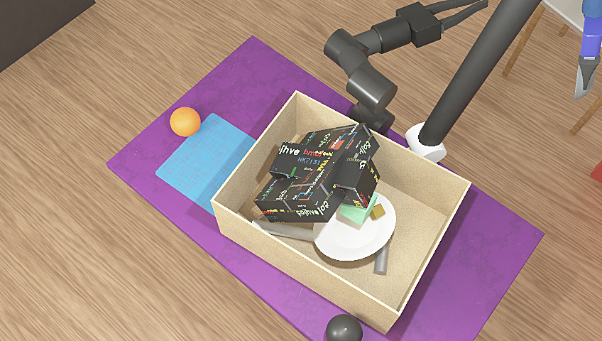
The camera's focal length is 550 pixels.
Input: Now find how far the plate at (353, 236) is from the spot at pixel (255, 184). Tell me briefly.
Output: About 248 millimetres apart.
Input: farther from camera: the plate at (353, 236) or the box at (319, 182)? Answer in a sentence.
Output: The farther one is the plate.
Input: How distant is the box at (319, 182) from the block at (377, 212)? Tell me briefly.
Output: 195 millimetres or so.
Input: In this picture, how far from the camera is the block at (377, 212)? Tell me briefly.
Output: Maybe 1103 millimetres.
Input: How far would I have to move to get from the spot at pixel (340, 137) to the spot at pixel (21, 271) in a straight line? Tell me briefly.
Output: Approximately 1493 millimetres.
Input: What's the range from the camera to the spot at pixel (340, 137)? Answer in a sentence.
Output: The depth is 1058 millimetres.
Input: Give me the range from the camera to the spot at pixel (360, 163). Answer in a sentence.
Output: I'd say 983 millimetres.
